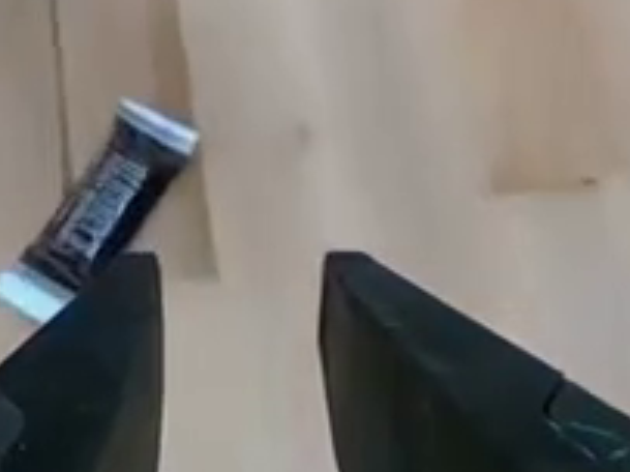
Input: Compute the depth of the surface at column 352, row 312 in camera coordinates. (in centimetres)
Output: That's 9.4 centimetres.
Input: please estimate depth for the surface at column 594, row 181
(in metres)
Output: The camera is 0.331 metres from the surface at column 594, row 181.
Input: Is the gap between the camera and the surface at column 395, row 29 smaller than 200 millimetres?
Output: no
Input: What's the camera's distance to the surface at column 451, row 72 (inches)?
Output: I'd estimate 13.5 inches.
